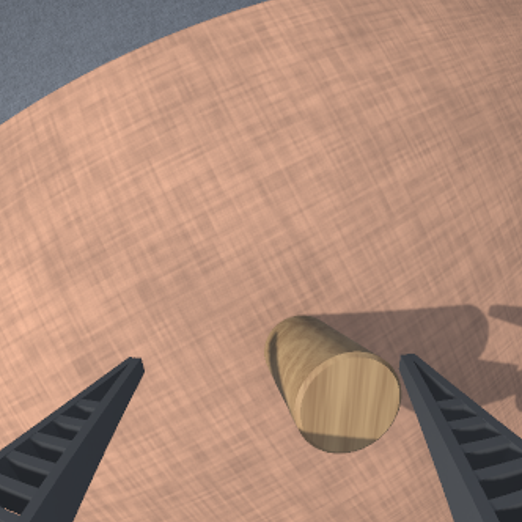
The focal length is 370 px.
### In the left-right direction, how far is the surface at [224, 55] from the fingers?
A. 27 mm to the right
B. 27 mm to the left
B.

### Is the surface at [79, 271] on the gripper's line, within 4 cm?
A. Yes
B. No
B.

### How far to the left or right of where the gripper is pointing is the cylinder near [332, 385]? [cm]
1.9 cm to the right

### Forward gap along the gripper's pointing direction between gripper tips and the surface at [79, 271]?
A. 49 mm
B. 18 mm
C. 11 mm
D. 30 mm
A.

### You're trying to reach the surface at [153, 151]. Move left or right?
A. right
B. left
B.

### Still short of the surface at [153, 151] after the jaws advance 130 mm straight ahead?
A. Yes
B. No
B.

